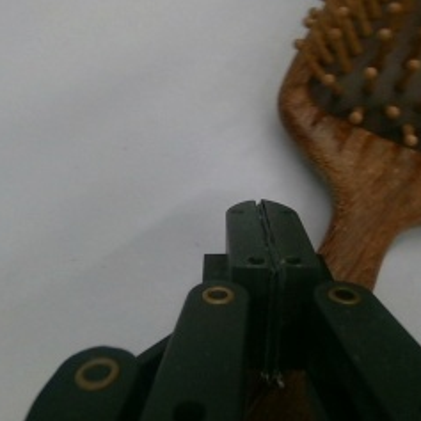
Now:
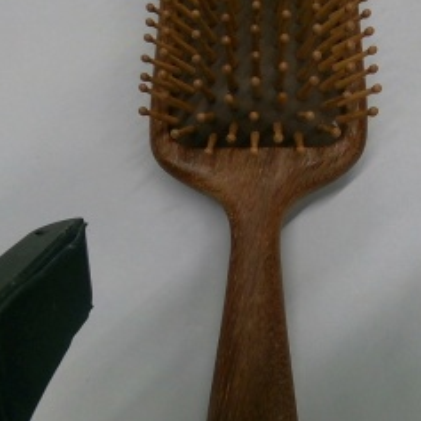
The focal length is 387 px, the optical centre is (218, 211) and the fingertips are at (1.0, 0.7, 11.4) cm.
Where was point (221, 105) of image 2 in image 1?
[389, 76]
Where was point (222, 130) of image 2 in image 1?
[374, 107]
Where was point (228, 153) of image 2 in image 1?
[365, 136]
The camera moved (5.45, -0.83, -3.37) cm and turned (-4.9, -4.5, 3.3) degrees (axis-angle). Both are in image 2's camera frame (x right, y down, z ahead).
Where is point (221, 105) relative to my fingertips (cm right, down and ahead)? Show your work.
In image 1: (389, 76)
Lens distortion: small
With the camera's turn undone = (389, 76) rotated by (4.9, 4.5, -3.3) degrees = (424, 20)
Parallax in x = 424 - 221 = 203 px
Pixels from centre = 424 - 218 = 206 px
Depth = (focal length * move right - pixels from centre * move ahead) / parallax = (387 * 5.45 - 206 * (-3.37)) / 203 = (2109.15 - (-694.22)) / 203 = 2803.37 / 203 = 13.8 cm
Right of the camera = (x - centre x) * depth / focal length = (221 - 218) * 13.8 / 387 = 0.1 cm
Down from the camera = (y - centre y) * depth / focal length = (105 - 211) * 13.8 / 387 = -3.8 cm
Offset = (right, down, depth) - fingertips = (0.1, -3.8, 13.8) - (1.0, 0.7, 11.4) = (-0.9, -4.5, 2.4) cm
Between the fingers? no
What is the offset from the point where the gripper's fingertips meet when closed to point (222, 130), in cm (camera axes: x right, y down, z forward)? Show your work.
In image 1: (374, 107)
Lens distortion: small
With the camera's turn undone = (374, 107) rotated by (4.9, 4.5, -3.3) degrees = (408, 56)
Parallax in x = 408 - 222 = 186 px
Pixels from centre = 408 - 218 = 190 px
Depth = (focal length * move right - pixels from centre * move ahead) / parallax = (387 * 5.45 - 190 * (-3.37)) / 186 = (2109.15 - (-640.3)) / 186 = 2749.45 / 186 = 14.8 cm
Right of the camera = (x - centre x) * depth / focal length = (222 - 218) * 14.8 / 387 = 0.2 cm
Down from the camera = (y - centre y) * depth / focal length = (130 - 211) * 14.8 / 387 = -3.1 cm
Offset = (right, down, depth) - fingertips = (0.2, -3.1, 14.8) - (1.0, 0.7, 11.4) = (-0.8, -3.8, 3.4) cm
Between the fingers? no
